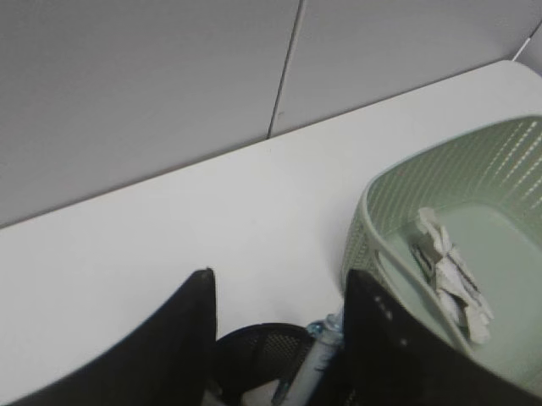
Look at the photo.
1. What is the direct line distance between the spot at (x=388, y=289) and the spot at (x=103, y=320)?
A) 17 cm
B) 34 cm
A
2. Measure the spot at (x=244, y=150) to the spot at (x=394, y=293), straight line.
A) 19 cm
B) 40 cm
A
3. How far is it from the spot at (x=290, y=271) over to the spot at (x=536, y=159)?
A) 21 cm
B) 32 cm
A
4. In this picture, how far from the camera is the spot at (x=394, y=293)?
A) 37 cm
B) 21 cm
B
5. What depth does the camera see the spot at (x=103, y=320) at?
A) 25 cm
B) 43 cm
C) 15 cm
A
6. how far away is the spot at (x=388, y=289) from the camera in this shot
A) 22 cm
B) 13 cm
C) 7 cm
A
7. Which is nearer to us in this shot, the spot at (x=290, y=271) or the spot at (x=244, y=150)?
A) the spot at (x=244, y=150)
B) the spot at (x=290, y=271)
B
8. Depth estimate for the spot at (x=536, y=159), please.
A) 61 cm
B) 33 cm
B
